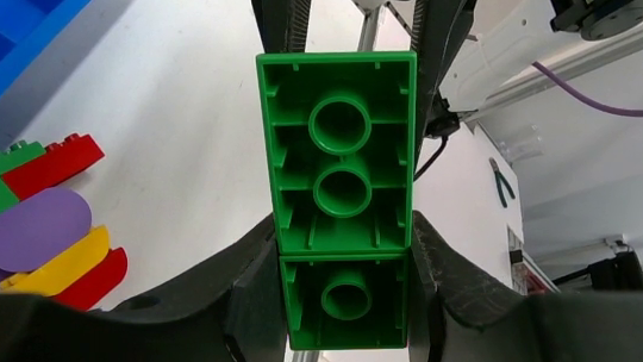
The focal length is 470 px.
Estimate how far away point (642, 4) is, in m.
0.40
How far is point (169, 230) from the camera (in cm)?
38.6
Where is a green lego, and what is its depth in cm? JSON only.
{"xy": [339, 108], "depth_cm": 11.4}
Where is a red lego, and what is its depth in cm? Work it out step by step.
Position in the image: (67, 158)
Opposite edges: (45, 153), (60, 181)
Apparent size = sqrt((60 - 45)^2 + (181 - 153)^2) = 32 px
Real size: about 2.0 cm
Depth = focal length * real size / apparent size = 470 * 2.0 / 32 = 29.4 cm
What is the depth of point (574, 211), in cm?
236.0
